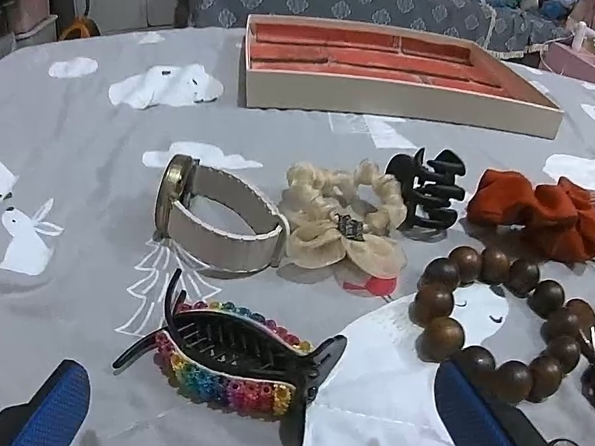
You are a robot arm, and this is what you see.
Should I tell a person facing the camera to turn to their right from the watch to find the orange scrunchie at (564, 228)? Answer in JSON.

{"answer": "no"}

A lid slides in horizontally and hides the orange scrunchie at (564, 228) only after hiding the rainbow hair clip. From which side of the image does it enter: left or right? Answer in JSON.

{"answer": "left"}

If you edit the photo so the watch and the cream scrunchie at (382, 256) trade places, would the watch then be on the left or right of the cream scrunchie at (382, 256)? Answer in JSON.

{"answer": "right"}

In a Cartesian frame with y pointing up over the image, would subtracting the y of the cream scrunchie at (382, 256) from the y of the rainbow hair clip give a positive or negative number? Answer in JSON.

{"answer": "negative"}

Reading the picture downward from its upper edge, which comes last, the cream scrunchie at (382, 256) or the rainbow hair clip? Answer in JSON.

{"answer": "the rainbow hair clip"}

If the rainbow hair clip tows the cream scrunchie at (382, 256) behind it, which way is the pair heading in the image, right or left? Answer in JSON.

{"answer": "left"}

